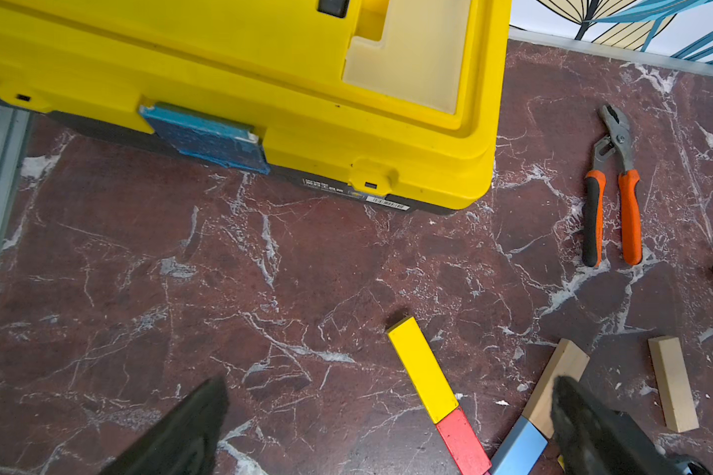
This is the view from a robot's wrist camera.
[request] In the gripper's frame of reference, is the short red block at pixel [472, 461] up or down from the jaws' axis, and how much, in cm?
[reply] down: 26.1
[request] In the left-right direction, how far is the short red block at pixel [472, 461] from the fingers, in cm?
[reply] right: 8.1
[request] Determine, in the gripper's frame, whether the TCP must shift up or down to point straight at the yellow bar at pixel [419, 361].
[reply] down
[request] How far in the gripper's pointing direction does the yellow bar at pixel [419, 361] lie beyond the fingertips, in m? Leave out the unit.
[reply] 0.162
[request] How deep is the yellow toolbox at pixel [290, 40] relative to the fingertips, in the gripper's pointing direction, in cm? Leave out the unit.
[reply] 14.2
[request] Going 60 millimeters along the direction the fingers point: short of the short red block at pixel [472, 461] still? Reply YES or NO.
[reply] YES
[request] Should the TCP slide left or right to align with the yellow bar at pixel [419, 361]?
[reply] right
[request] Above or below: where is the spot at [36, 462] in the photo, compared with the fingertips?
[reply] below
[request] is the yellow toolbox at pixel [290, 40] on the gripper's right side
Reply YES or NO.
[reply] NO
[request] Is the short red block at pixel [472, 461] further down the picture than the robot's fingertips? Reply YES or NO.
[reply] YES
